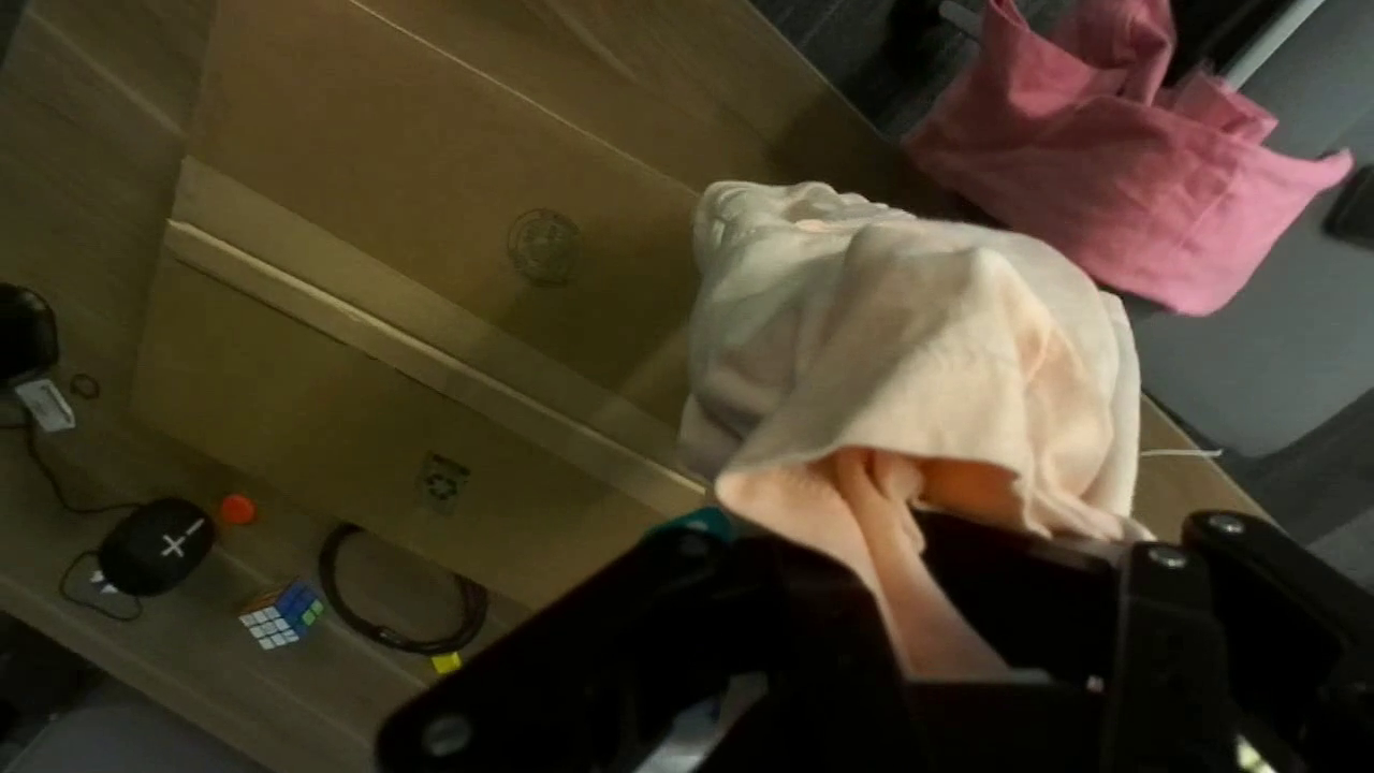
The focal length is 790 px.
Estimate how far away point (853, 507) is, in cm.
12.5
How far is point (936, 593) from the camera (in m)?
0.110
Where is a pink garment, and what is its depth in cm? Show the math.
Location: (1119, 164)
Edge pixels: (982, 47), (1281, 234)
Span in the image = sqrt((1281 - 982)^2 + (234 - 47)^2) = 353 px
Physical span ≈ 17.9 cm
Distance from the camera = focal length * physical span / span in the image = 790 * 17.9 / 353 = 40.1 cm
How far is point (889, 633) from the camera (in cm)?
9.7
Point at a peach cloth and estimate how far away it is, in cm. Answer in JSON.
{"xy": [918, 368], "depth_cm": 12.1}
